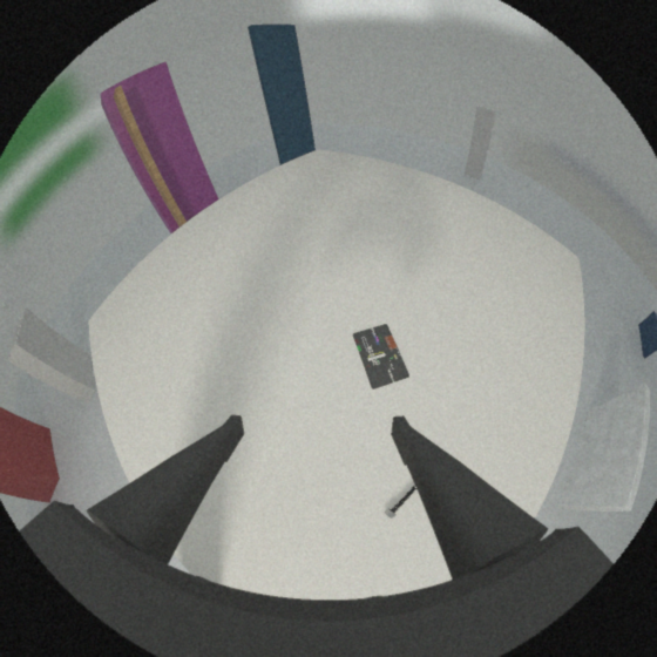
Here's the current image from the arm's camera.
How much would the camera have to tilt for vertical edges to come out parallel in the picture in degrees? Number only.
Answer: 60
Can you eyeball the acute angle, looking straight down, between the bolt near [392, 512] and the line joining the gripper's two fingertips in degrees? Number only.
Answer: 45
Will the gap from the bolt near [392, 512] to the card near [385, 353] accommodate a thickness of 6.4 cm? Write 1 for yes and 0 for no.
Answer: 1
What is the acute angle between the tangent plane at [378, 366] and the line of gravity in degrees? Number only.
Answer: 90
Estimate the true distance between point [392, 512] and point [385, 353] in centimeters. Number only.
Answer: 20.5
